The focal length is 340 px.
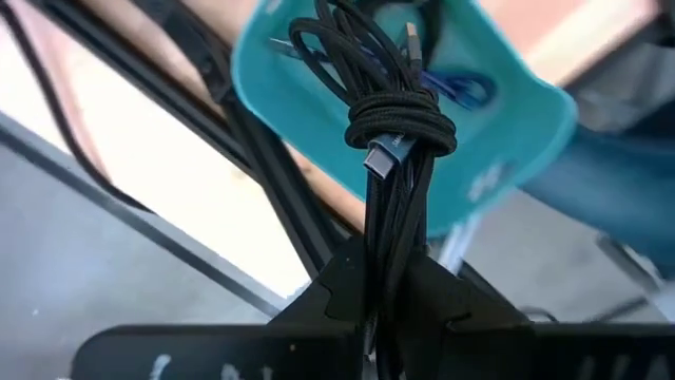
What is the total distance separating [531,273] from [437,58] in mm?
1294

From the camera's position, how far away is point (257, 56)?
247 millimetres

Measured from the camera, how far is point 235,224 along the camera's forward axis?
39.8 cm

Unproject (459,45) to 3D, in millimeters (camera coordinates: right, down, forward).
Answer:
(101, -126, 290)

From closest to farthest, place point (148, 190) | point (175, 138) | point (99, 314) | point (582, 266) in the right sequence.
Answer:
point (175, 138), point (148, 190), point (582, 266), point (99, 314)

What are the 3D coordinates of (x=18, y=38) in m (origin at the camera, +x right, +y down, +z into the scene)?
(-0.262, -0.126, 0.277)

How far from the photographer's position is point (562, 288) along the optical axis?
1370 millimetres

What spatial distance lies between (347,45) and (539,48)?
295mm

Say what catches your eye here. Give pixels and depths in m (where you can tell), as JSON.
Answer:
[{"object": "bin", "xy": [527, 126], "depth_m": 0.268}, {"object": "black bundled cable", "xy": [399, 126]}, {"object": "blue-purple cable", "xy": [462, 87]}, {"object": "USB-C plug", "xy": [382, 159], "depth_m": 0.090}]

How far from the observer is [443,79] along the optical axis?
0.994 feet

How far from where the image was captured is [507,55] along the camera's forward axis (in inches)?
10.15

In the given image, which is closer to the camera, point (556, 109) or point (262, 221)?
point (556, 109)

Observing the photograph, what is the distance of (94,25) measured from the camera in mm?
269

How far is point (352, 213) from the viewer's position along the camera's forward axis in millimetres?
394

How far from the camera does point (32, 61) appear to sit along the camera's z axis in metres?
0.285

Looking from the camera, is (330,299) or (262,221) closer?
(330,299)

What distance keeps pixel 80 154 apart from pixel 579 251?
1490 mm

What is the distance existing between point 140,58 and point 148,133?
2.78 inches
